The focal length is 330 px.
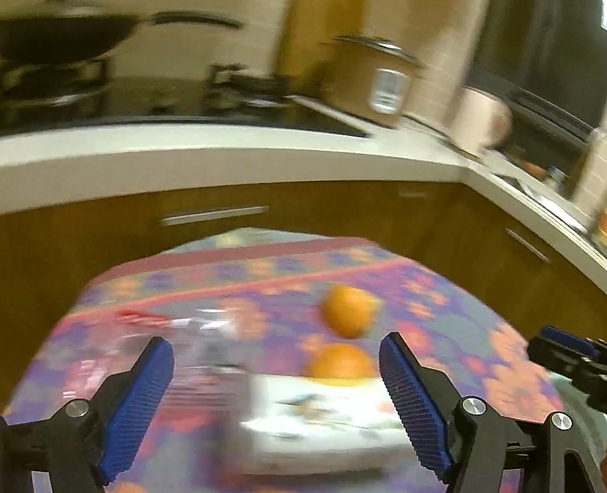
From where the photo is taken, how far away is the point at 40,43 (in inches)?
11.46

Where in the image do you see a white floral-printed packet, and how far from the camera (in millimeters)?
[321, 425], 178 millimeters

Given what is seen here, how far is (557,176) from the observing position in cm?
107.8

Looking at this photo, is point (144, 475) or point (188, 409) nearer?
point (144, 475)

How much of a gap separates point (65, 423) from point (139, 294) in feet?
0.870

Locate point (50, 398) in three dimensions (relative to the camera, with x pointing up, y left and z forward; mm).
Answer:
(-117, 193, 181)

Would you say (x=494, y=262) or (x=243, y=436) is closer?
(x=243, y=436)

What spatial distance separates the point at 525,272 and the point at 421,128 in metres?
0.658

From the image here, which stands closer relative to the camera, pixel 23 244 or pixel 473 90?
pixel 23 244

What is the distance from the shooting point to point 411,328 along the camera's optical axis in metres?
0.367

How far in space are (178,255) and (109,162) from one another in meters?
0.134

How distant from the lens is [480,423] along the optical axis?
0.215ft

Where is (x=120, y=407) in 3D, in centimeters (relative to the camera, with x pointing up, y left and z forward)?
(-4.1, 4.5, 6.8)

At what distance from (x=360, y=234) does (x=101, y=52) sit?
24.24 inches

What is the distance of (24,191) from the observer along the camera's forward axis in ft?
0.763

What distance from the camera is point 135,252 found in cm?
36.3

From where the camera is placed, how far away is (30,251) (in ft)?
0.873

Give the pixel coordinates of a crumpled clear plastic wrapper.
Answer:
[175, 346]

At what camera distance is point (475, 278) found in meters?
0.890
